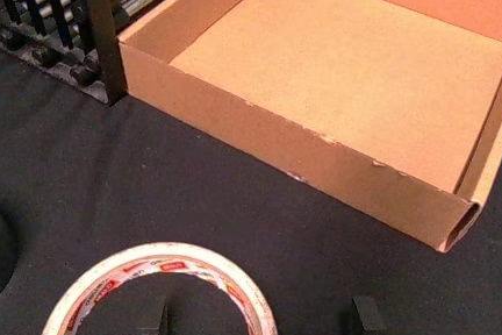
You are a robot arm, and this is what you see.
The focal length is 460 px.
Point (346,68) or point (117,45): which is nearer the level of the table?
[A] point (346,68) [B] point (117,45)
A
